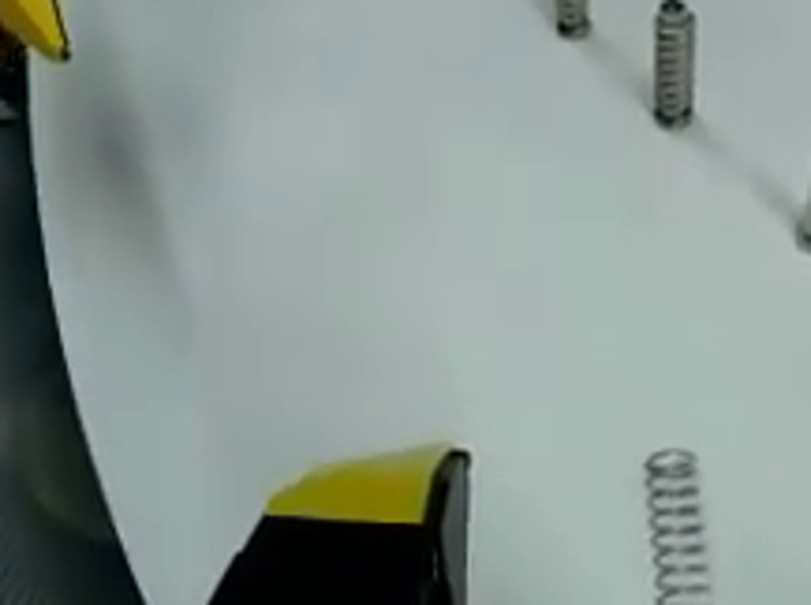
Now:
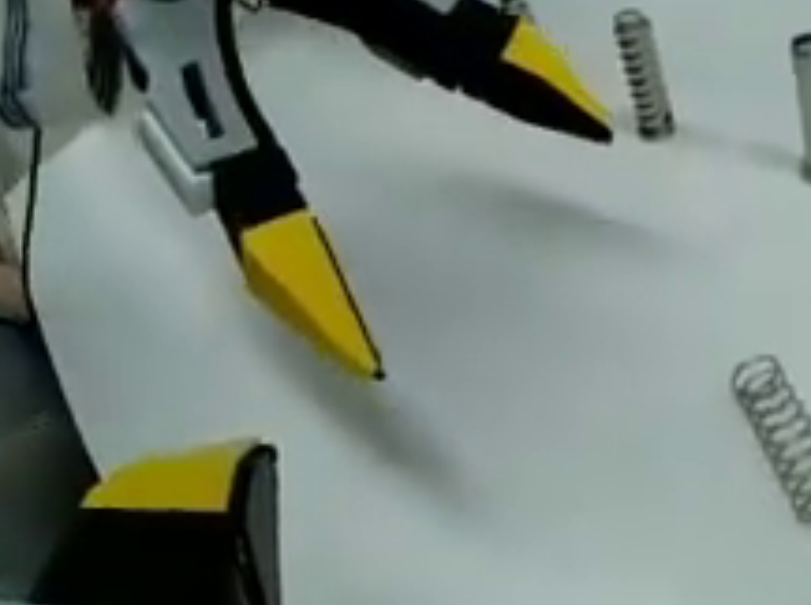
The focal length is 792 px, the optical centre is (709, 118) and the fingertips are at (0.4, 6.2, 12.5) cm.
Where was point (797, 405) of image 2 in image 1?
[696, 500]
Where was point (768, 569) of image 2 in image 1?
out of view
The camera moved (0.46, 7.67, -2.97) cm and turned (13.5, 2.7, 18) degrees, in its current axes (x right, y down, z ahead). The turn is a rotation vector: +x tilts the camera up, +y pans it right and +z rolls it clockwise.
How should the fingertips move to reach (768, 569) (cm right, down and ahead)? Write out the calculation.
Match in image 1: out of view, so can't triangulate
Depth ≈ 17.6 cm
Right of the camera ≈ 1.5 cm
Down from the camera ≈ 11.4 cm
From the fingertips = (right, down, depth) - fingertips = (1.5, 11.4, 17.6) - (0.4, 6.2, 12.5) = (1.1, 5.2, 5.1) cm
If I closed now, would that point be between the fingertips? no
